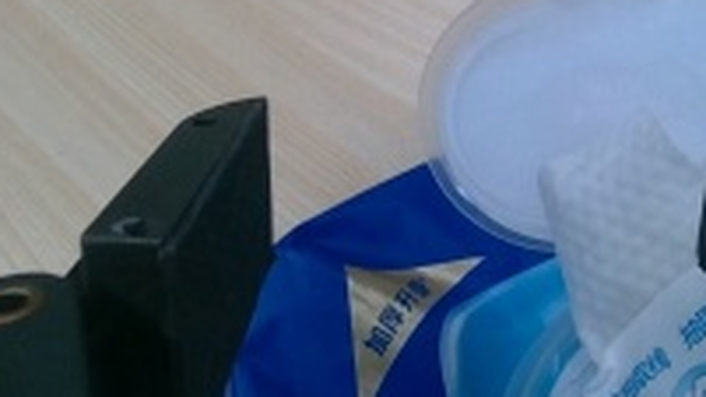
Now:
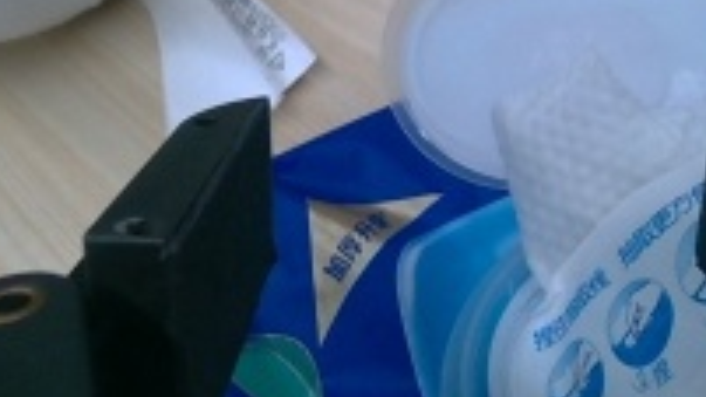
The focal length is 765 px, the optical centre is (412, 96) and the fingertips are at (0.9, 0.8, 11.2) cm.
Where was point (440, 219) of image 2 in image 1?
[483, 284]
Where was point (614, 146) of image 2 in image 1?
[672, 217]
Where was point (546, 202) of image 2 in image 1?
[598, 272]
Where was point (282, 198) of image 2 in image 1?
[320, 263]
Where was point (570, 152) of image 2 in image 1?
[624, 222]
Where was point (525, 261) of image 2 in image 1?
[574, 332]
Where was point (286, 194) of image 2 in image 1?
[324, 261]
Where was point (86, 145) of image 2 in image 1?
[100, 188]
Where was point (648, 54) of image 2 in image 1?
[697, 110]
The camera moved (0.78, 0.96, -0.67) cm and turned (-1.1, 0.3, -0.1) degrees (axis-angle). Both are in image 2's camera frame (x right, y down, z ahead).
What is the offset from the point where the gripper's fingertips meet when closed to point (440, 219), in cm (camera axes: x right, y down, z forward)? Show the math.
Same point in image 1: (483, 284)
Lens distortion: small
With the camera's turn undone = (483, 284) rotated by (1.1, -0.3, 0.1) degrees = (478, 269)
Disparity in y = 269 - 219 = 50 px
Pixels from centre = 269 - 96 = 173 px
Depth = (focal length * move down - pixels from centre * move ahead) / disparity = (765 * 0.96 - 173 * (-0.67)) / 50 = (734.4 - (-115.91)) / 50 = 850.31 / 50 = 17.0 cm
Right of the camera = (x - centre x) * depth / focal length = (440 - 412) * 17.0 / 765 = 0.6 cm
Down from the camera = (y - centre y) * depth / focal length = (219 - 96) * 17.0 / 765 = 2.7 cm
From the fingertips = (right, down, depth) - fingertips = (0.6, 2.7, 17.0) - (0.9, 0.8, 11.2) = (-0.3, 1.9, 5.8) cm
Would closing now pinch that exact spot? no
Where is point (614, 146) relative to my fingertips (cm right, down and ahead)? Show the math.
Same point in image 1: (672, 217)
Lens distortion: small
With the camera's turn undone = (672, 217) rotated by (1.1, -0.3, 0.1) degrees = (667, 202)
Disparity in y = 202 - 146 = 56 px
Pixels from centre = 202 - 96 = 106 px
Depth = (focal length * move down - pixels from centre * move ahead) / disparity = (765 * 0.96 - 106 * (-0.67)) / 56 = (734.4 - (-71.02)) / 56 = 805.42 / 56 = 14.4 cm
Right of the camera = (x - centre x) * depth / focal length = (614 - 412) * 14.4 / 765 = 3.8 cm
Down from the camera = (y - centre y) * depth / focal length = (146 - 96) * 14.4 / 765 = 0.9 cm
From the fingertips = (right, down, depth) - fingertips = (3.8, 0.9, 14.4) - (0.9, 0.8, 11.2) = (2.9, 0.1, 3.2) cm
Would closing now pinch that exact spot? no
